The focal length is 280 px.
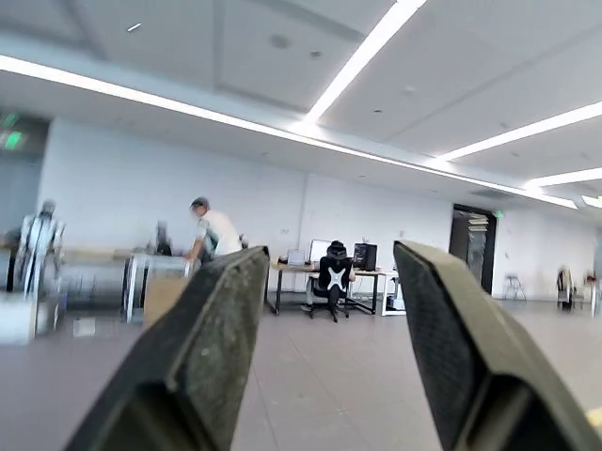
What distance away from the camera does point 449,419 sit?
0.198ft

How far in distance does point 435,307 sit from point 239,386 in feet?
0.172

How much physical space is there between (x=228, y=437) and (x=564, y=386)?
0.072 m

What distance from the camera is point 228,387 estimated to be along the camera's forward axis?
0.068 metres

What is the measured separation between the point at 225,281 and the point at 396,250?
2.10 inches

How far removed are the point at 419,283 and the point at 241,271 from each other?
0.149 ft

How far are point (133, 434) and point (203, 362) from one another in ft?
0.053

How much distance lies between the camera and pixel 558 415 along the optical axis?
0.041 metres

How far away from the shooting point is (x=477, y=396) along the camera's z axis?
0.051 metres

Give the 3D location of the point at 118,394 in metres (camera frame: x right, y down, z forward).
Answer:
(-0.032, 0.025, 0.045)

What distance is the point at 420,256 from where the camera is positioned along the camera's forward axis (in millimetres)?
74

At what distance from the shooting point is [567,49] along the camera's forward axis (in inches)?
70.05

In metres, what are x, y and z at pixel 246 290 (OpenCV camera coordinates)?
(-0.019, 0.013, 0.073)

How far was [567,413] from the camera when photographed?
0.041m

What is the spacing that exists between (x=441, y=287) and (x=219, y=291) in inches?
1.93

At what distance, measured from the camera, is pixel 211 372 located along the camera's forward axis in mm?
60

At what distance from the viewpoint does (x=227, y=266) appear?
0.223 ft

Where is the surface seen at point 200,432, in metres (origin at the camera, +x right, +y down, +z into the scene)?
(-0.026, 0.042, 0.062)
